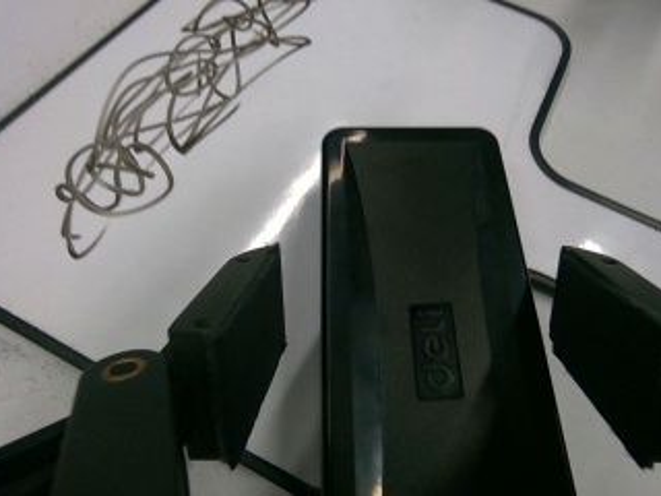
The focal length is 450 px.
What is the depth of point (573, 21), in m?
0.204
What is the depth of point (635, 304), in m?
0.071
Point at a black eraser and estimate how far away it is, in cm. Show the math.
Location: (426, 311)
Edges: (323, 312), (533, 312)
Size in the image = 533 - 323 = 210 px
Real size ~ 4.6 cm
Distance = focal length * real size / size in the image = 450 * 4.6 / 210 = 9.9 cm
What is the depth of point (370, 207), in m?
0.110
